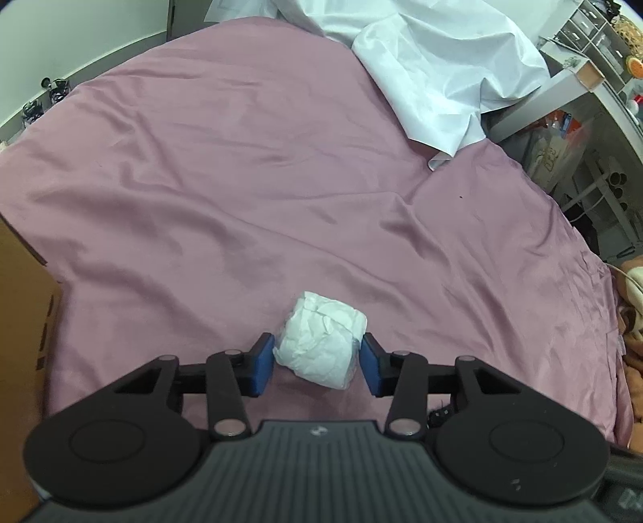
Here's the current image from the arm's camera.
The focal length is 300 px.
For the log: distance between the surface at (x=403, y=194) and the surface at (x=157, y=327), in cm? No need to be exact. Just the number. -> 22
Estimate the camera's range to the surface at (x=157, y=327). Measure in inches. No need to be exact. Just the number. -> 6
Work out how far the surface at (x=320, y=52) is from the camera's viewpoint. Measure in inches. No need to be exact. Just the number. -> 13
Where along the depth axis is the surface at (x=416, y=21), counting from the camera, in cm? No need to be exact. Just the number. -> 37
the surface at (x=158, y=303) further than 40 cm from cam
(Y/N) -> N
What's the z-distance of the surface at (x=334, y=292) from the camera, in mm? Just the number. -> 188
